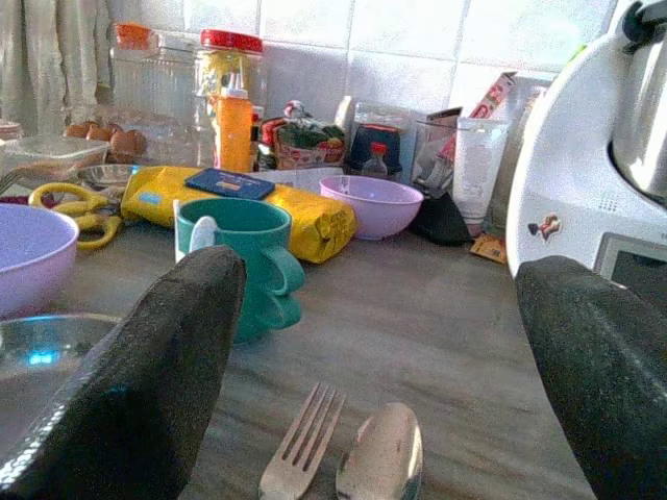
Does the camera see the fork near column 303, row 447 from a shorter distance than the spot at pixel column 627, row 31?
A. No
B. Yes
B
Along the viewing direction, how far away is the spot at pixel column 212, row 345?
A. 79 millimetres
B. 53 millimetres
A
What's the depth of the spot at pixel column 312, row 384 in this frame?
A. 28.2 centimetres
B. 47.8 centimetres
A
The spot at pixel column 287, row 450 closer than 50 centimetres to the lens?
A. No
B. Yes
B
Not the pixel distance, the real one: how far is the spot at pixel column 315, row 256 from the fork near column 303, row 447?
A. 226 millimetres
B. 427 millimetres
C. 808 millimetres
A
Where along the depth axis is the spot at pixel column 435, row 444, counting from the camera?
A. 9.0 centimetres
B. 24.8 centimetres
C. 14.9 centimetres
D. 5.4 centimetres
B
